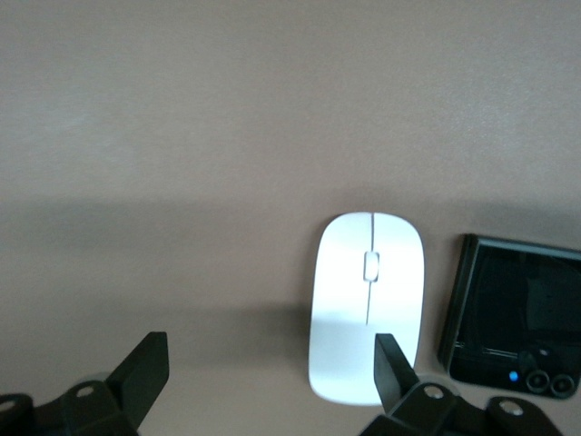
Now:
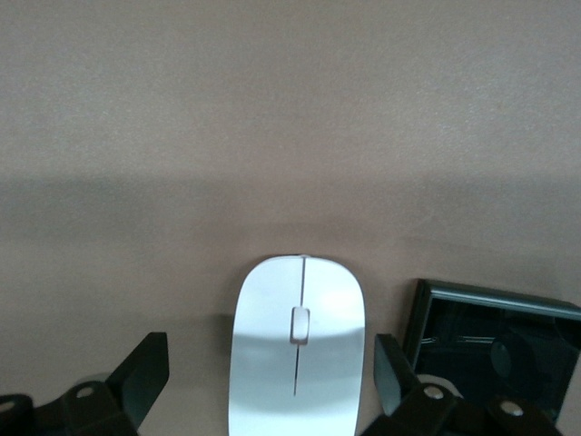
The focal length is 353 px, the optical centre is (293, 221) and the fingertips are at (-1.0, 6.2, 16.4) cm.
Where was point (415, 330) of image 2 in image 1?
[464, 275]
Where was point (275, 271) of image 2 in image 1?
[349, 222]
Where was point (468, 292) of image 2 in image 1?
[509, 242]
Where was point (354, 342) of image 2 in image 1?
[416, 283]
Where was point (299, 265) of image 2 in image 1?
[369, 218]
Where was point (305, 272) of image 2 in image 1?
[374, 223]
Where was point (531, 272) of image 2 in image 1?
[562, 227]
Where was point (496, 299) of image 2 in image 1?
[532, 247]
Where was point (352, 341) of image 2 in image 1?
[414, 282]
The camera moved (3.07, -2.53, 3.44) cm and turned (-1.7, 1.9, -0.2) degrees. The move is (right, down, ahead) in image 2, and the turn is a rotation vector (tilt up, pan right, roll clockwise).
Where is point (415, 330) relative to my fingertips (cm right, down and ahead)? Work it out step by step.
In image 1: (464, 275)
Lens distortion: small
With the camera's turn undone = (464, 275) rotated by (1.7, -1.9, 0.2) degrees = (449, 264)
Parallax in y = 264 − 330 = -66 px
Pixels from centre = 264 − 221 = 43 px
Depth = (focal length × move down − pixels from centre × move ahead) ÷ parallax = (353 × (-2.53) − 43 × 3.44) ÷ (-66) = (-893.09 − 147.92) ÷ (-66) = -1041.01 ÷ (-66) = 15.8 cm
Right of the camera = (x − centre x) × depth ÷ focal length = (415 − 293) × 15.8 ÷ 353 = 5.5 cm
Down from the camera = (y − centre y) × depth ÷ focal length = (330 − 221) × 15.8 ÷ 353 = 4.9 cm
From the fingertips = (right, down, depth) − fingertips = (5.5, 4.9, 15.8) − (-1.0, 6.2, 16.4) = (6.5, -1.3, -0.6) cm
Between the fingers? no
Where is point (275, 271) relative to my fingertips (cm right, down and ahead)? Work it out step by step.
In image 1: (349, 222)
Lens distortion: small
With the camera's turn undone = (349, 222) rotated by (1.7, -1.9, 0.2) degrees = (337, 212)
Parallax in x = 337 − 275 = 62 px
Pixels from centre = 337 − 293 = 44 px
Depth = (focal length × move right − pixels from centre × move ahead) ÷ parallax = (353 × 3.07 − 44 × 3.44) ÷ 62 = (1083.71 − 151.36) ÷ 62 = 932.35 ÷ 62 = 15.0 cm
Right of the camera = (x − centre x) × depth ÷ focal length = (275 − 293) × 15.0 ÷ 353 = -0.8 cm
Down from the camera = (y − centre y) × depth ÷ focal length = (271 − 221) × 15.0 ÷ 353 = 2.1 cm
From the fingertips = (right, down, depth) − fingertips = (-0.8, 2.1, 15.0) − (-1.0, 6.2, 16.4) = (0.2, -4.1, -1.4) cm
Between the fingers? no
